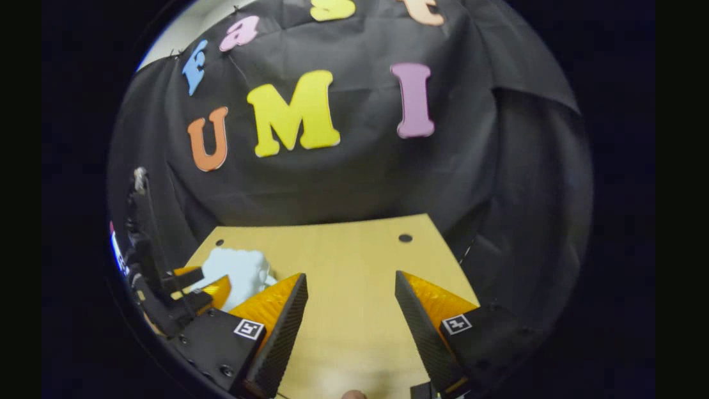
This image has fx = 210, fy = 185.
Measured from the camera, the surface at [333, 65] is 58 cm away.
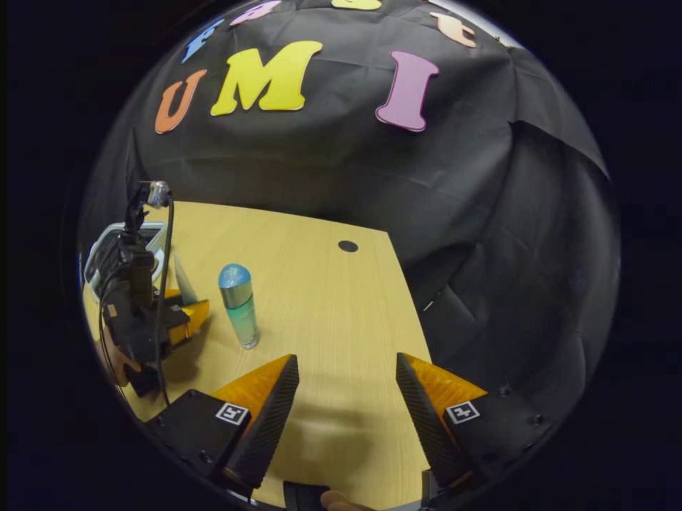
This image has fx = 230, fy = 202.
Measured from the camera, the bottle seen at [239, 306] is 22 cm away.
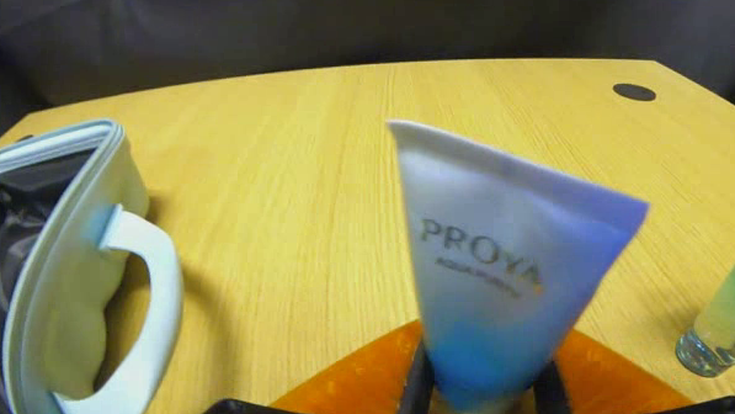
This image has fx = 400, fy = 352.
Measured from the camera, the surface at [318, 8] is 43 cm away.
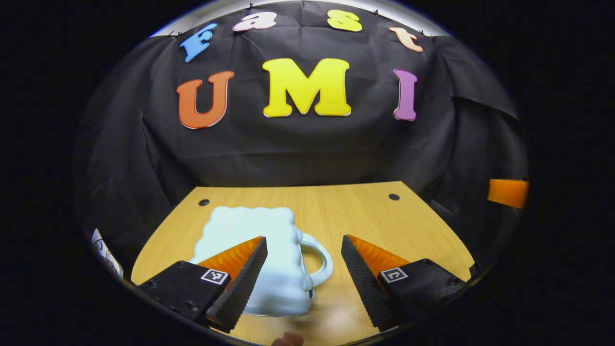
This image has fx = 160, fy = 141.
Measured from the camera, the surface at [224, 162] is 61 cm away.
